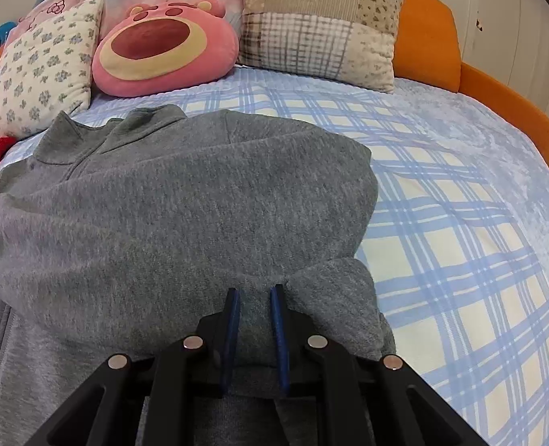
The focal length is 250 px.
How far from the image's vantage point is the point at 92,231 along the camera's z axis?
0.378 ft

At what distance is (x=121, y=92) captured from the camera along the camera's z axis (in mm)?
396

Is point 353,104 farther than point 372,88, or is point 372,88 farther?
point 372,88

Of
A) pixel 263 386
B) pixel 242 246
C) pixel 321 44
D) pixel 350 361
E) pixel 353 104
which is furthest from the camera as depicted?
pixel 321 44

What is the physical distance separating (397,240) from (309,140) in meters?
0.087

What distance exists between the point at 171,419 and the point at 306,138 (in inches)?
6.49

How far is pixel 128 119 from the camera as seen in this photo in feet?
0.753

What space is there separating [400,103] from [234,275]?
49.1 cm

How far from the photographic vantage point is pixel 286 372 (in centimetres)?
6.5

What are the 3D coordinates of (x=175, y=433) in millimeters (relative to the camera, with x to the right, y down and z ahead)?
(-21, 47, 37)

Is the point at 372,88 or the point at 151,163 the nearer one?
the point at 151,163

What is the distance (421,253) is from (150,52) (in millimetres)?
526

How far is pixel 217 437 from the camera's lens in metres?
0.069

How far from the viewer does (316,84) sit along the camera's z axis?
0.438m

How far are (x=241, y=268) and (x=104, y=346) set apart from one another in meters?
0.077

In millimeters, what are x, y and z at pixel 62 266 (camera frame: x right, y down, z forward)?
(-118, 23, 99)

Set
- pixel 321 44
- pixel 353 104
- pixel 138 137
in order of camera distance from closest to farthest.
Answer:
pixel 138 137 → pixel 353 104 → pixel 321 44

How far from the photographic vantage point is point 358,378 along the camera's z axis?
0.207 feet

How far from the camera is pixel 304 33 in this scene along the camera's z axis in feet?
1.340

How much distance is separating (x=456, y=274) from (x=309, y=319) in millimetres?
109

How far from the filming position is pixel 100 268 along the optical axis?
0.100m

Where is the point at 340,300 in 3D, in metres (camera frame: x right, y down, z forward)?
(0.030, 0.034, 0.103)

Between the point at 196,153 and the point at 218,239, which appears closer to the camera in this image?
the point at 218,239
